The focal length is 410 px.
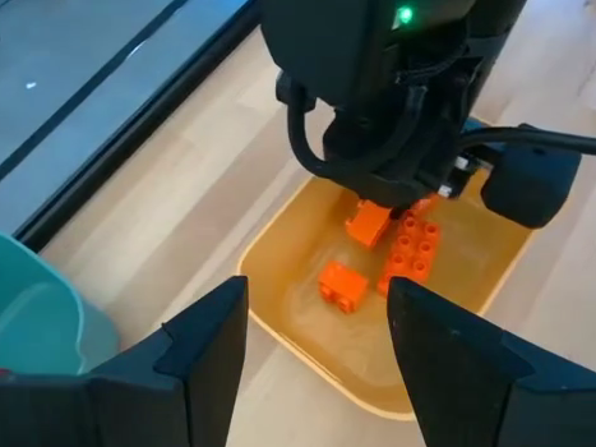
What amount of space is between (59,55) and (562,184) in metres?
2.315

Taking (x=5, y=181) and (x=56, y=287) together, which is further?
(x=5, y=181)

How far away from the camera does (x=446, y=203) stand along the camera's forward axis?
35.5 centimetres

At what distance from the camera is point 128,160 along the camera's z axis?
0.426m

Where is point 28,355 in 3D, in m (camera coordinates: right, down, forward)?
(-0.229, 0.112, 0.335)

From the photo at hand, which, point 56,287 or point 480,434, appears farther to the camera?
point 56,287

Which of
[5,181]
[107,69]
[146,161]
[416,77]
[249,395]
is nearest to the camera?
[416,77]

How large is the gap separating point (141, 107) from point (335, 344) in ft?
1.014

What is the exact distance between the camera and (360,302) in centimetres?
31.9

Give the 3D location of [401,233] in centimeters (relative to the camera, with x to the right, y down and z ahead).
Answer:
(8.1, 0.8, 32.9)

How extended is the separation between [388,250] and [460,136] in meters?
0.130

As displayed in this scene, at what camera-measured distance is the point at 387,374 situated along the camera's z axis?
300 mm

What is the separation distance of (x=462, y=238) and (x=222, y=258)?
202 mm

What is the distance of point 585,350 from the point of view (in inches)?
11.67

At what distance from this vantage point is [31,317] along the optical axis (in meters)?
0.352

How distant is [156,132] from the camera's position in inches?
17.34

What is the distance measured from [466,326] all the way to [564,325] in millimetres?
285

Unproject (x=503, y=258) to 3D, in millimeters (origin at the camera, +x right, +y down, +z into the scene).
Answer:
(159, 27, 326)

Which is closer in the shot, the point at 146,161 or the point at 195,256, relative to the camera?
the point at 195,256

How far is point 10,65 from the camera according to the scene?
1969 mm

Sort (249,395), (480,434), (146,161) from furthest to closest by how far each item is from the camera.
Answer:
(146,161), (249,395), (480,434)

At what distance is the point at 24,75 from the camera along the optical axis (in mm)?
1916

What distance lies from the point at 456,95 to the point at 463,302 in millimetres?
169
